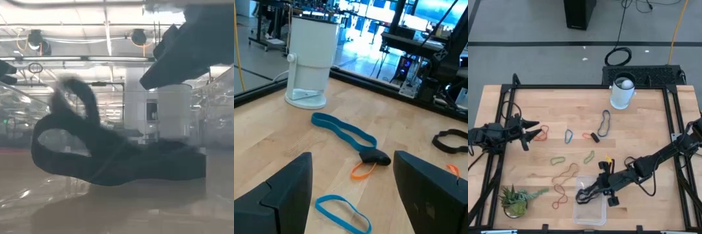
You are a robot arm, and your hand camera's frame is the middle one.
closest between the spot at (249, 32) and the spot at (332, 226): the spot at (332, 226)
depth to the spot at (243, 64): 301.1 centimetres
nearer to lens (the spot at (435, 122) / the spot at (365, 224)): the spot at (365, 224)
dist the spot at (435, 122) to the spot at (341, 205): 44.3 centimetres
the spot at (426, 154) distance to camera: 47.0 centimetres
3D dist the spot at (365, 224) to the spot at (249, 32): 482.1 centimetres
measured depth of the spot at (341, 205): 29.3 centimetres
